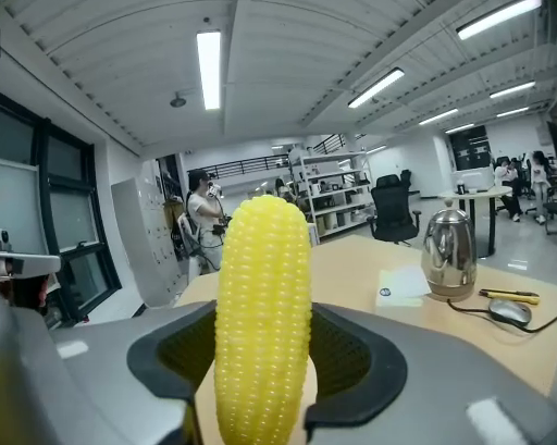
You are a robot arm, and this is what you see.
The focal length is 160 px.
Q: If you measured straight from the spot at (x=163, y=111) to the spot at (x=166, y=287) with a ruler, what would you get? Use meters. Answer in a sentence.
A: The estimated distance from the spot at (x=166, y=287) to the spot at (x=163, y=111) is 2.65 meters.
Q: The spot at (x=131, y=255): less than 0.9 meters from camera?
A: nope
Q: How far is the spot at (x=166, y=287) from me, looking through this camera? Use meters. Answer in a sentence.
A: The photo places the spot at (x=166, y=287) at a depth of 1.94 meters.
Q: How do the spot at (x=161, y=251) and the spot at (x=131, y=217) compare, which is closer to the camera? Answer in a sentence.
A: Of the spot at (x=161, y=251) and the spot at (x=131, y=217), nearest the camera position is the spot at (x=131, y=217).
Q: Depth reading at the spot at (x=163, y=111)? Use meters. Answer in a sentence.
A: The estimated depth of the spot at (x=163, y=111) from the camera is 1.87 meters.
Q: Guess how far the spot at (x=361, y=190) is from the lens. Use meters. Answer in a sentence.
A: The distance between the camera and the spot at (x=361, y=190) comes out to 4.02 meters.
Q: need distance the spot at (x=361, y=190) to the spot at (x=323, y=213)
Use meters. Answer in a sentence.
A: The spot at (x=361, y=190) and the spot at (x=323, y=213) sit about 1.48 meters from each other.
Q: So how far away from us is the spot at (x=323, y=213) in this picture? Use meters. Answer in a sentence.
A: As far as I can tell, the spot at (x=323, y=213) is 3.44 meters from the camera.
